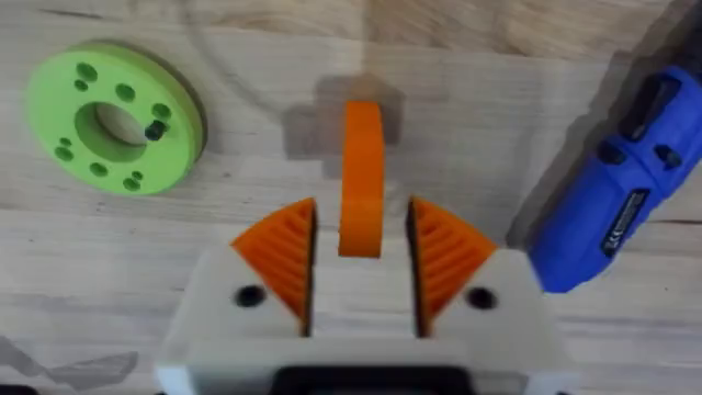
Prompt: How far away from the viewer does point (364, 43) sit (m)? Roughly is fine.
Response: 0.21 m

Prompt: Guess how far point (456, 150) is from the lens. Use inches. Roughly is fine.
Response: 10 in

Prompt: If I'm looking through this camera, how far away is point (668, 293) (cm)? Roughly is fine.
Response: 33 cm

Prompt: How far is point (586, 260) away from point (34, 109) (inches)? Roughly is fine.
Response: 13 in

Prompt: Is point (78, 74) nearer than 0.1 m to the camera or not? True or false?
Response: false

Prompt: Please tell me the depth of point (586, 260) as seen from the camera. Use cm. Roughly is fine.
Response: 25 cm

